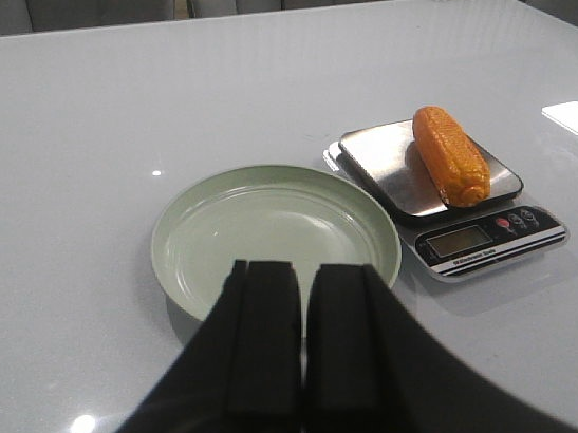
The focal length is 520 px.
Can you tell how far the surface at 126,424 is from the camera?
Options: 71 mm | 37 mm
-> 71 mm
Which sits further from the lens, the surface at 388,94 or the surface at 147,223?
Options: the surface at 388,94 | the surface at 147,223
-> the surface at 388,94
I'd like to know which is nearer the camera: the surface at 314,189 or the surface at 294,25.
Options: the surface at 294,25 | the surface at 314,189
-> the surface at 314,189
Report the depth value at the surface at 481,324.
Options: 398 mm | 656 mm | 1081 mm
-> 398 mm
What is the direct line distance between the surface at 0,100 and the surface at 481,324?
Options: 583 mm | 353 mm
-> 583 mm
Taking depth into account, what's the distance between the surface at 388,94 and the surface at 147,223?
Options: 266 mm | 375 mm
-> 375 mm
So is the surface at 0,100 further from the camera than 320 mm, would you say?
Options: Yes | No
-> Yes
